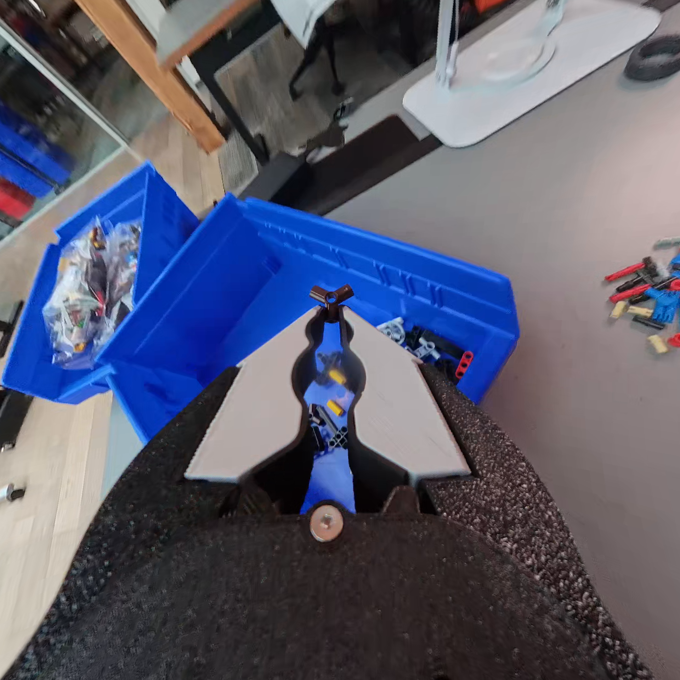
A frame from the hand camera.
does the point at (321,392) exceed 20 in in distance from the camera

No.

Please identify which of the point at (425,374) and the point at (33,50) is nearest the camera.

The point at (425,374).

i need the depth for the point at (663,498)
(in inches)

6.6 in.

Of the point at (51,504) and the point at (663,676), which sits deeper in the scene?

The point at (51,504).

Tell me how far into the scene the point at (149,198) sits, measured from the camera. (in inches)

14.8 in.

